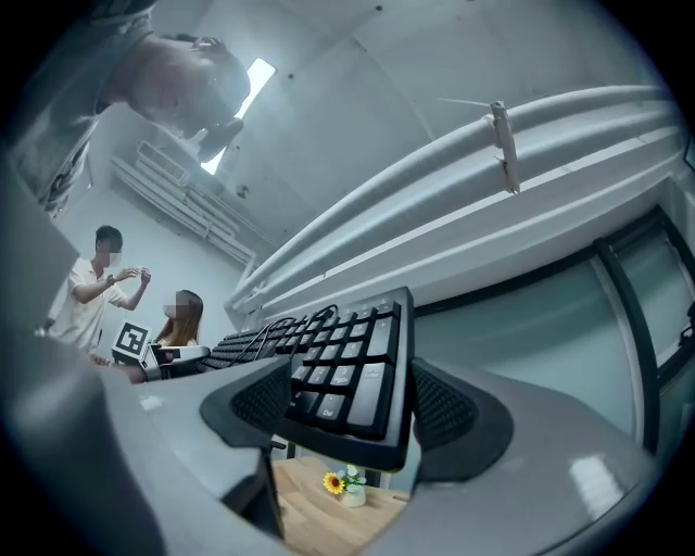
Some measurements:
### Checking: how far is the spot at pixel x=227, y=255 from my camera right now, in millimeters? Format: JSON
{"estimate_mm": 2404}

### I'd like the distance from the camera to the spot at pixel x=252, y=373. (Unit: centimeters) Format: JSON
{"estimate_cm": 6.3}

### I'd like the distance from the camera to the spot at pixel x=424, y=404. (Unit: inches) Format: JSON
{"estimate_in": 2.7}

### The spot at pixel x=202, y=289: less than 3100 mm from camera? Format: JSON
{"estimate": true}

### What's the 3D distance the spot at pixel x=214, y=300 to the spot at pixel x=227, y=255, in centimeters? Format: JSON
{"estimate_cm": 78.8}

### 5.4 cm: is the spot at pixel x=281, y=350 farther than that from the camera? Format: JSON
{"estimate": true}

